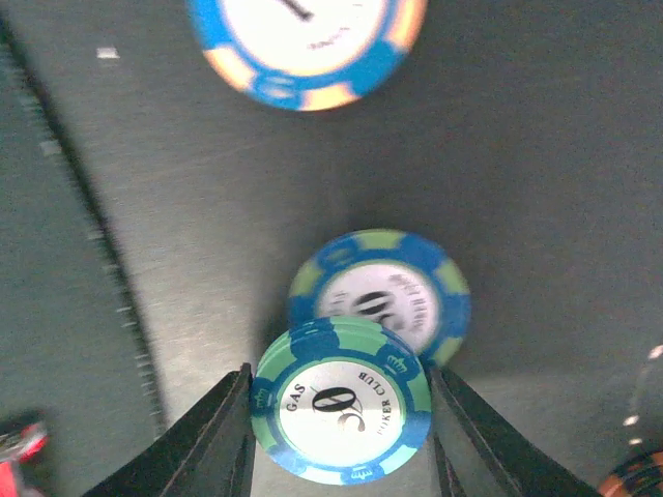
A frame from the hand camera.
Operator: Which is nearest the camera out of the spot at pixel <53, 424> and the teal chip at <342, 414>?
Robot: the teal chip at <342, 414>
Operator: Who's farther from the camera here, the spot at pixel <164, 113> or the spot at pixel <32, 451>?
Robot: the spot at pixel <32, 451>
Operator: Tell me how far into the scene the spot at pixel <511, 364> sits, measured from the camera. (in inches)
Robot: 4 inches
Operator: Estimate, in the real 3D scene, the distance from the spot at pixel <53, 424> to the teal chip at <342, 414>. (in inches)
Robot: 3 inches
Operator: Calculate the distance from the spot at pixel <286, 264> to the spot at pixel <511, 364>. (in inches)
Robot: 2 inches
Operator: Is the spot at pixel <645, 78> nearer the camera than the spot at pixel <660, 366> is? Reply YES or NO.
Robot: YES
